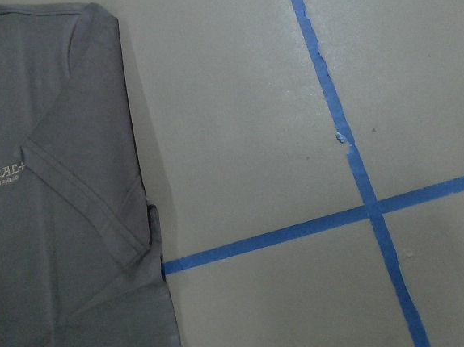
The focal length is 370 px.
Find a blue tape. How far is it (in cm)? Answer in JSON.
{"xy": [332, 221], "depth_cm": 28.0}
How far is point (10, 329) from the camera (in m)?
0.309
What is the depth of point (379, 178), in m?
0.280
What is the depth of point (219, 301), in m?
0.283
